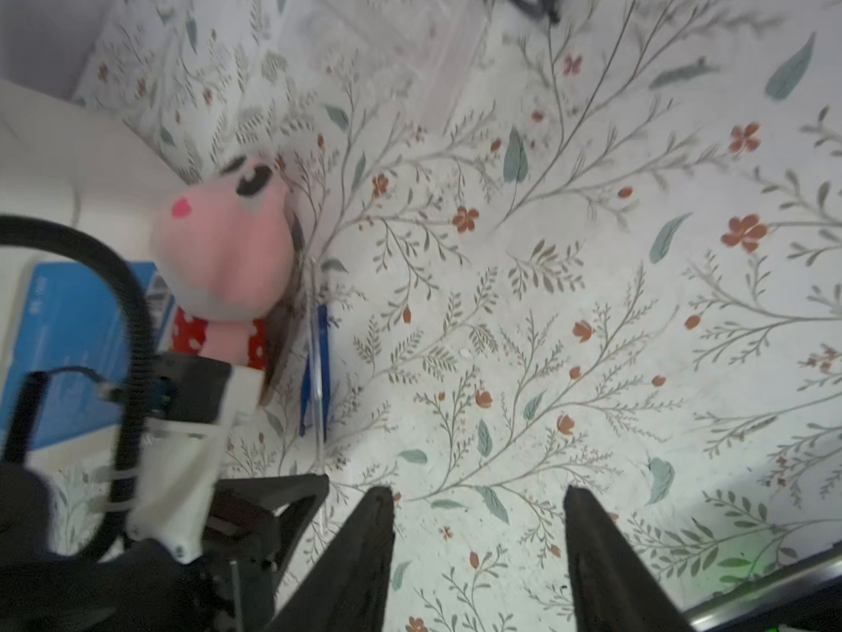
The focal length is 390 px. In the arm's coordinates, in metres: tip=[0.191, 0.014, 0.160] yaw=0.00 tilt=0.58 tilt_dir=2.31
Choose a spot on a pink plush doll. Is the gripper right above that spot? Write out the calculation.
Pink plush doll: pixel (221, 236)
Where the gripper would land: (576, 365)
Offset right in the picture ≈ -0.219 m
Offset up in the picture ≈ 0.077 m
Picture right, in the arm's axes = (cos(yaw), sin(yaw)) = (cos(0.00), sin(0.00)) = (1.000, 0.000)
Picture up, in the arm's axes = (-sin(yaw), cos(yaw)) = (0.000, 1.000)
Move = offset right · picture right + offset up · picture up = -0.219 · (1.000, 0.000) + 0.077 · (0.000, 1.000) = (-0.219, 0.077) m
New position = tip + move = (0.191, 0.014) + (-0.219, 0.077) = (-0.028, 0.091) m
Distance to move = √((-0.219)² + 0.077²) = 0.232 m
Lined up (within 0.02 m)? 0.232 ≥ 0.02, so no
